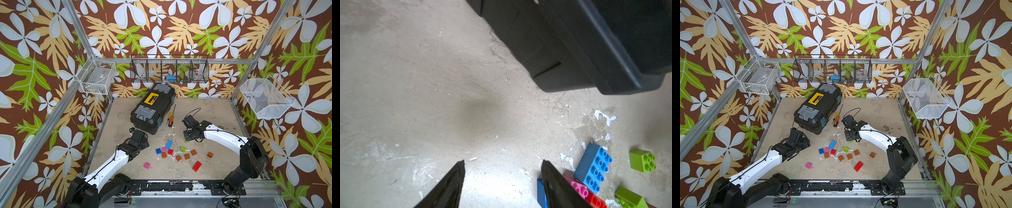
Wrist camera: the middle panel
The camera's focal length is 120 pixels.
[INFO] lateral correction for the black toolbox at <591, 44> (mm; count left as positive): -57
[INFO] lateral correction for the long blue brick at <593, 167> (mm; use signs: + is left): -139
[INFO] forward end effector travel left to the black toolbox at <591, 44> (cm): 2
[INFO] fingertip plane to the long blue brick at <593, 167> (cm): 6
